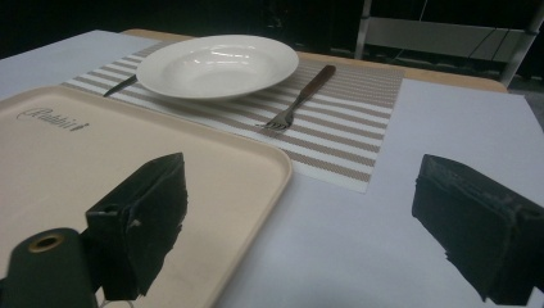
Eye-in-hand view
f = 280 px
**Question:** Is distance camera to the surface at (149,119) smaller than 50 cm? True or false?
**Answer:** true

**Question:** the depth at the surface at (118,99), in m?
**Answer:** 0.37 m or so.

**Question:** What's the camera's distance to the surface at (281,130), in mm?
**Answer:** Looks like 306 mm.

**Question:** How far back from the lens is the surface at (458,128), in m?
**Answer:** The surface at (458,128) sits about 0.30 m away.

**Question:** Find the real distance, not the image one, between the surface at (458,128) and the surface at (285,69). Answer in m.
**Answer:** Approximately 0.21 m.

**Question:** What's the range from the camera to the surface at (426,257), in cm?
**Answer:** I'd estimate 19 cm.

